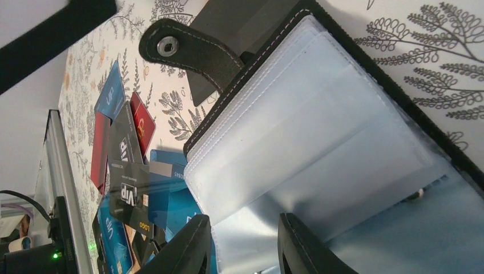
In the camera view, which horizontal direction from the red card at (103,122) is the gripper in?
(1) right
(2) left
1

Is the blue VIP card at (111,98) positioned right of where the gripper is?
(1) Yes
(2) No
2

